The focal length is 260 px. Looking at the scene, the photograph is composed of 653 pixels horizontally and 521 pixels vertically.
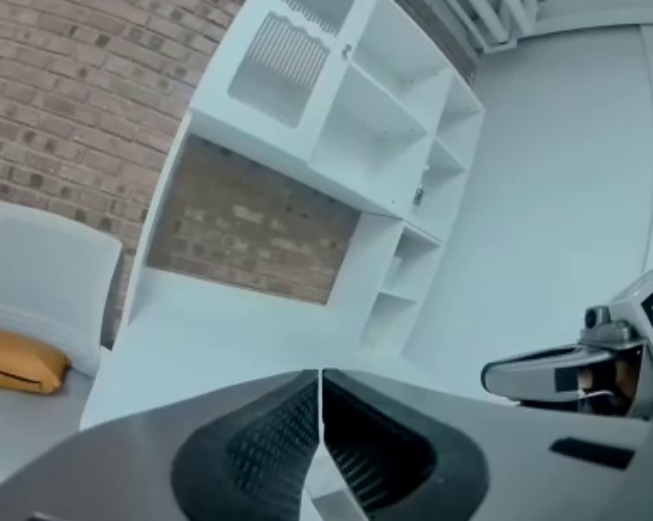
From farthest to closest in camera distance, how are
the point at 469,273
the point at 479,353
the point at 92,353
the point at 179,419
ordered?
1. the point at 469,273
2. the point at 479,353
3. the point at 92,353
4. the point at 179,419

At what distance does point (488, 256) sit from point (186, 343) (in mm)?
1176

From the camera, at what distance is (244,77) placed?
0.48 metres

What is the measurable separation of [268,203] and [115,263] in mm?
531

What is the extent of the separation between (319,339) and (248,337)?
278 mm

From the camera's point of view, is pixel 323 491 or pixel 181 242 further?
pixel 181 242

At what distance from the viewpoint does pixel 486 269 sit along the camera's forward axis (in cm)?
103.3

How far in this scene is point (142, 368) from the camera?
0.40m

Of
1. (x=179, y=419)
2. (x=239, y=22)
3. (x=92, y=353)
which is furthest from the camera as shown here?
(x=92, y=353)

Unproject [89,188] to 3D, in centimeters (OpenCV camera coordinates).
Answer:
(-69.8, -21.0, 57.8)

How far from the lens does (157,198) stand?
0.46 meters

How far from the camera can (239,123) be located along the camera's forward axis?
0.48 meters

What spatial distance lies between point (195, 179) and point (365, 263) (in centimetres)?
64.5

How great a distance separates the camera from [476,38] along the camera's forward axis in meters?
1.08

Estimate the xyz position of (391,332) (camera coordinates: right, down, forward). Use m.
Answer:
(0.275, 0.309, 1.059)

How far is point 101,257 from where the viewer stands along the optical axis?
595mm

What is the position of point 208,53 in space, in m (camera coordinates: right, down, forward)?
(-0.375, -0.664, 0.640)

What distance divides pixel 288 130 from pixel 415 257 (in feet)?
2.41

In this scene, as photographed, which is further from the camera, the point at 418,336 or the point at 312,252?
the point at 418,336

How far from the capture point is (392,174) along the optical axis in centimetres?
89.3

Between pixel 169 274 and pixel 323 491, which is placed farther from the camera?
pixel 169 274

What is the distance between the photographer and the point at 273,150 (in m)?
0.57

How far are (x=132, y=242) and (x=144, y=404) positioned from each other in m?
0.56
